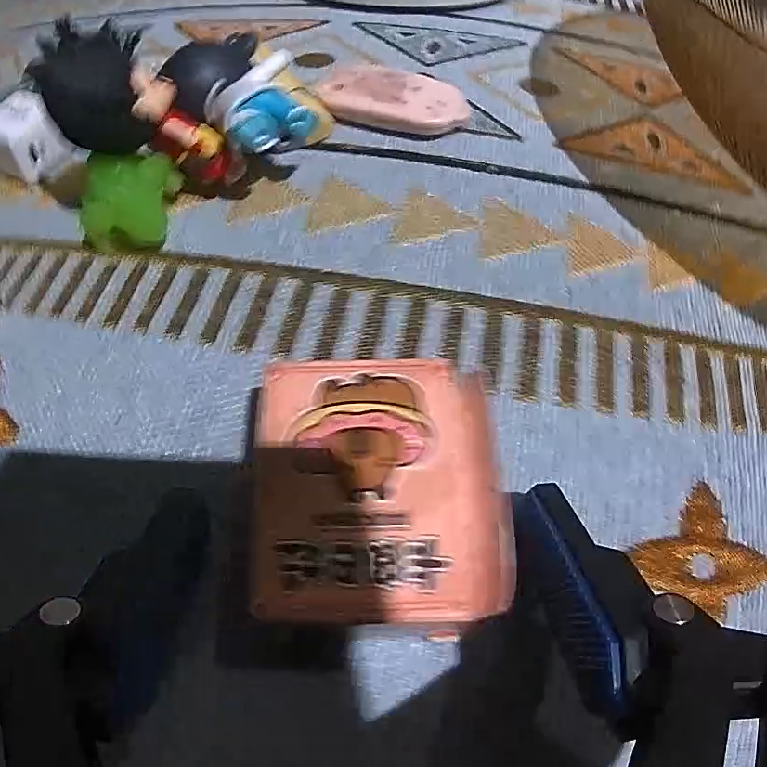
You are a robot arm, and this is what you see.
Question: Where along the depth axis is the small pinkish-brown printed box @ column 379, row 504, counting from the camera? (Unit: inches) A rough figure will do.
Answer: Maybe 4 inches.

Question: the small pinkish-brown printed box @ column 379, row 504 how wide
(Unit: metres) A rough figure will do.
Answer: 0.05 metres or so.

